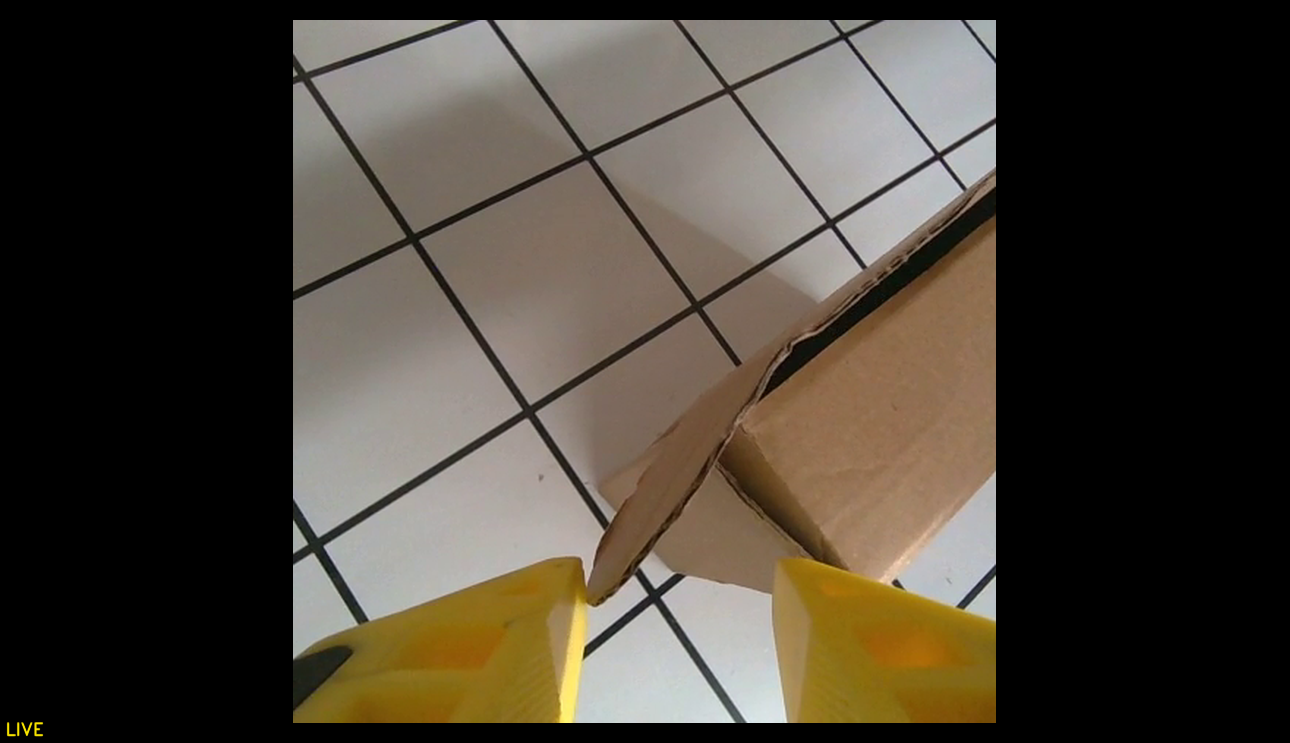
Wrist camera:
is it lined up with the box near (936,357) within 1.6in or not Nope
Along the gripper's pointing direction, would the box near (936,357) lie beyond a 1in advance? Yep
